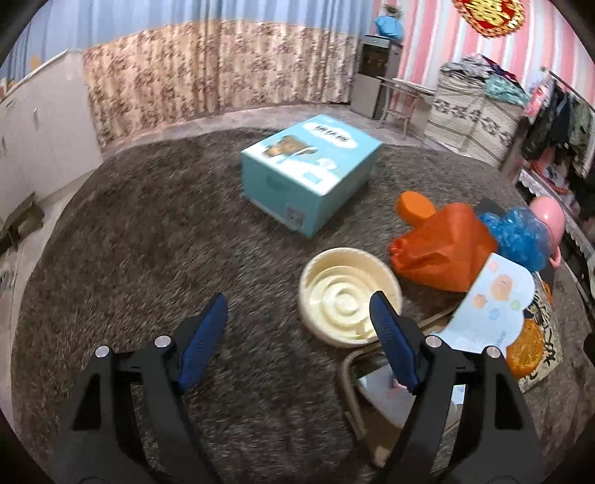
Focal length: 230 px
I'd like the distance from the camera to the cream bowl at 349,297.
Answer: 0.124m
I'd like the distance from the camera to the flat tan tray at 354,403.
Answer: 0.090m
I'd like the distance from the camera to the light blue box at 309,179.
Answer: 0.141m
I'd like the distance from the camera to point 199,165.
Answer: 0.208m
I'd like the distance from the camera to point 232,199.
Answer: 0.181m
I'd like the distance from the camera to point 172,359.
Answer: 0.062m
